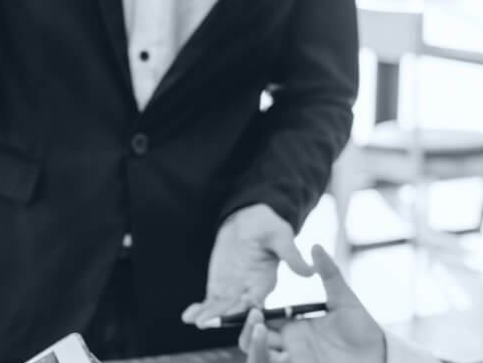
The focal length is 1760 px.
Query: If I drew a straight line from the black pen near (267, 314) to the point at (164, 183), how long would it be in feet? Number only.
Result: 0.7
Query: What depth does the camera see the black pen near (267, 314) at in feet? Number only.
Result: 5.0
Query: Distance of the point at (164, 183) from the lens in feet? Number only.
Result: 5.5
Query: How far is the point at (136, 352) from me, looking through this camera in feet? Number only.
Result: 5.8
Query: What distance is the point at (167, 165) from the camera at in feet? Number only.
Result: 5.5
